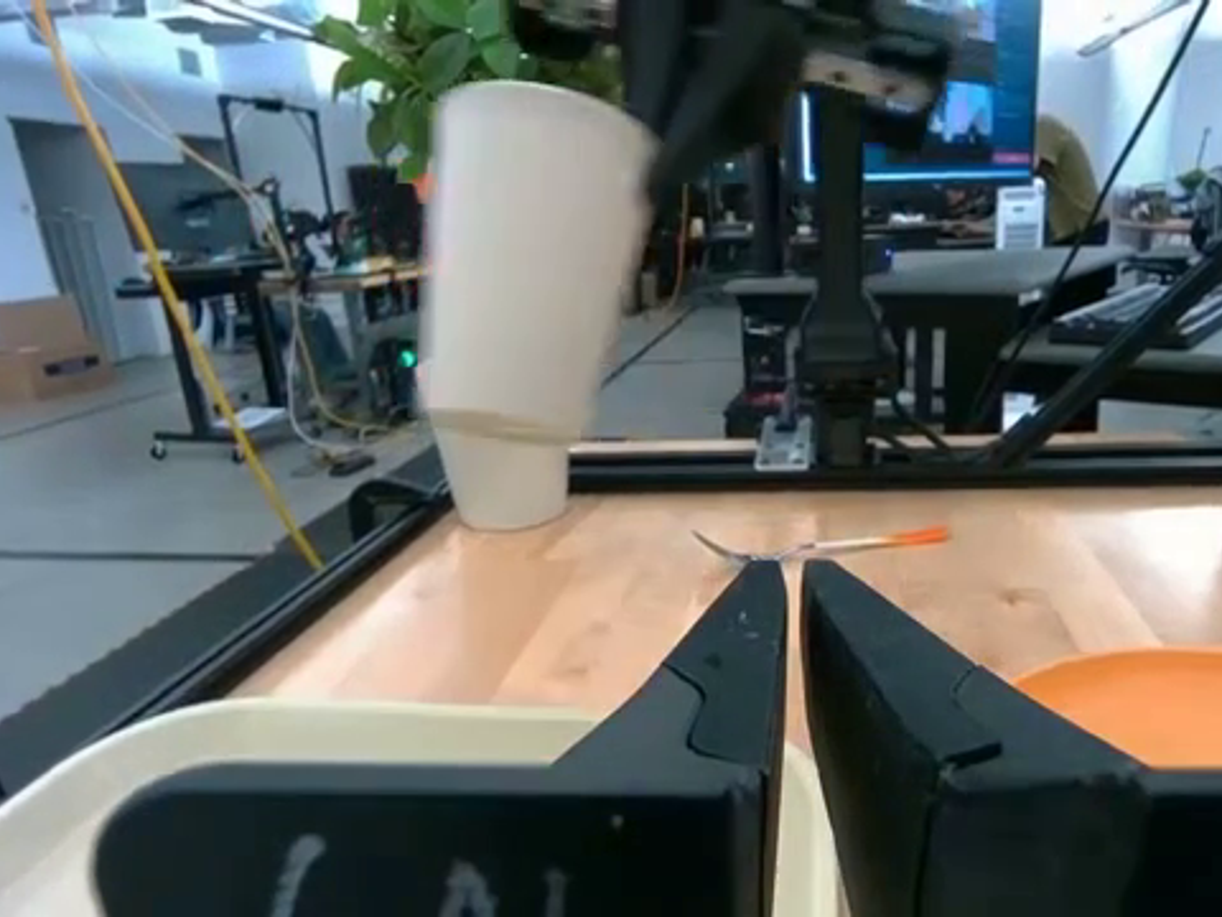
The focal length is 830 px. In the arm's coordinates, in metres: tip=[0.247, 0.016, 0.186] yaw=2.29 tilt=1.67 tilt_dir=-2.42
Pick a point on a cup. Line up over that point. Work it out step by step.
Cup: pixel (528, 284)
Spot straight below the gripper: below the picture
Error right in the picture ~ -0.067 m
Error up in the picture ~ 0.165 m
Picture right, in the arm's axes = (cos(yaw), sin(yaw)) = (cos(2.29), sin(2.29)) = (-0.659, 0.752)
Picture up, in the arm's axes = (-sin(yaw), cos(yaw)) = (-0.752, -0.659)
Move = error right * picture right + error up * picture up = -0.067 * (-0.659, 0.752) + 0.165 * (-0.752, -0.659) = (-0.080, -0.159) m
New position = tip + move = (0.247, 0.016) + (-0.080, -0.159) = (0.167, -0.143) m
Length of the move = sqrt((-0.080)**2 + (-0.159)**2) = 0.178 m
Lined up before moving (within 0.02 m)? 0.178 >= 0.02, so no
